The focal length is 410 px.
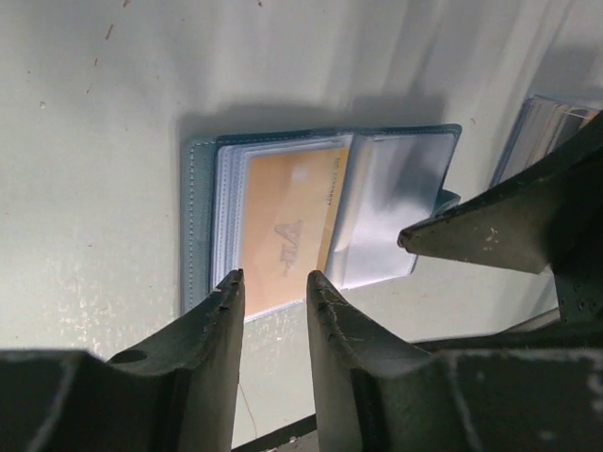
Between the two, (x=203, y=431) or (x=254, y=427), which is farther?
(x=254, y=427)

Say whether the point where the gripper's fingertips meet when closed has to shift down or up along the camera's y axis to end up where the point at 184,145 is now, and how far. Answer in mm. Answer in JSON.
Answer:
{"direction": "up", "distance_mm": 51}

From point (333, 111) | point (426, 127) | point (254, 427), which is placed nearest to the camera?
point (333, 111)

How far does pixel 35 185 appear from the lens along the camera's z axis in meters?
0.135

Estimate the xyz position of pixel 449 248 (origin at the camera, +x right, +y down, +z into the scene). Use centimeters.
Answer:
(7.7, 1.1, 21.4)

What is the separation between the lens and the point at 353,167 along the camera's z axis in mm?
200

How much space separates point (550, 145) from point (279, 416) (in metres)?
0.265

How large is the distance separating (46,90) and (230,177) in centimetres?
7.1

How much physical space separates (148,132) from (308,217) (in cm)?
8.6

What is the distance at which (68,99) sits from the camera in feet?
0.420

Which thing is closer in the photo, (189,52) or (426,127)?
(189,52)

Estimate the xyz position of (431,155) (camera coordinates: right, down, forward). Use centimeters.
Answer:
(7.2, -3.9, 22.8)

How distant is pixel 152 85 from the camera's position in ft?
0.461

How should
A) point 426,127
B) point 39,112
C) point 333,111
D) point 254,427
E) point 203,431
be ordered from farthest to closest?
1. point 254,427
2. point 426,127
3. point 333,111
4. point 39,112
5. point 203,431

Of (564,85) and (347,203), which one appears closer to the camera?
(347,203)

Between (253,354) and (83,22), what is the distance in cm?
19.5

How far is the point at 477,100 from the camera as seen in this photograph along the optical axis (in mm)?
246

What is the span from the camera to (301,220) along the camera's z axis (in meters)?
0.199

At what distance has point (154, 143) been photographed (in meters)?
0.151

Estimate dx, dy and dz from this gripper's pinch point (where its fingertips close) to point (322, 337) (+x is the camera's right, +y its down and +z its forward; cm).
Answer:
(1.5, 0.6, -5.7)

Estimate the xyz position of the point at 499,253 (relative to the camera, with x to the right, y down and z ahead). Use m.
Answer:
(0.099, 0.014, 0.209)

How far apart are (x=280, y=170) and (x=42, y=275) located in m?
0.104

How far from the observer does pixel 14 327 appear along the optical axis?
15.5 centimetres

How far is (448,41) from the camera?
0.210 metres

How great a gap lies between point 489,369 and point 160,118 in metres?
0.142

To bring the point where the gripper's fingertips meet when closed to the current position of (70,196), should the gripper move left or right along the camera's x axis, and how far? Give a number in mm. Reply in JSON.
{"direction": "left", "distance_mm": 75}

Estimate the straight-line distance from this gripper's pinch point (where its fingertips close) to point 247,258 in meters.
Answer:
0.044
